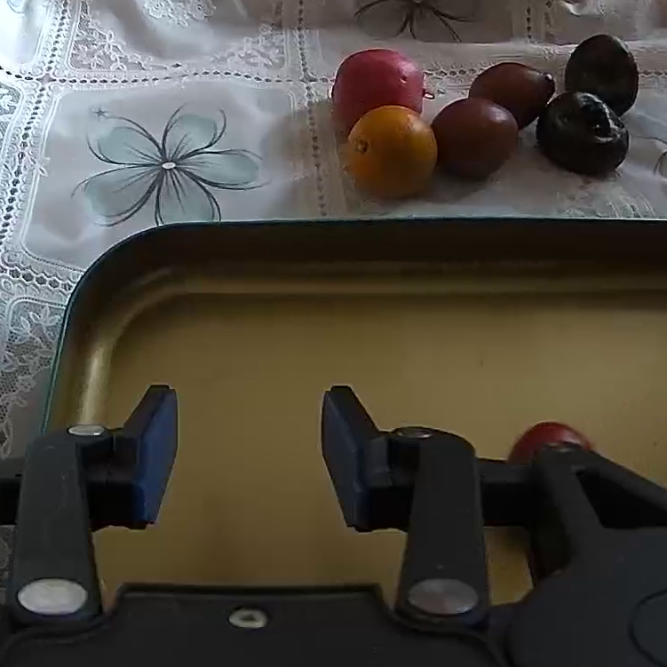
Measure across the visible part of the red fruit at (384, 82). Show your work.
Physical size ≈ 4.3 cm
Opposite edges: (332, 98), (423, 72)
Size in the image = √((423 - 332)² + (98 - 72)²) = 95 px
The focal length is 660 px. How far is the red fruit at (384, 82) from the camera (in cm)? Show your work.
Distance = focal length · physical size / size in the image = 660 · 4.3 / 95 = 29.9 cm
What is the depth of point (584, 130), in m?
0.27
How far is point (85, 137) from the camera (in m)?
0.29
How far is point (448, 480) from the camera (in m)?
0.09
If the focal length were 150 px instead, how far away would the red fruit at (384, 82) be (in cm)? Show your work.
Distance = focal length · physical size / size in the image = 150 · 4.3 / 95 = 6.8 cm
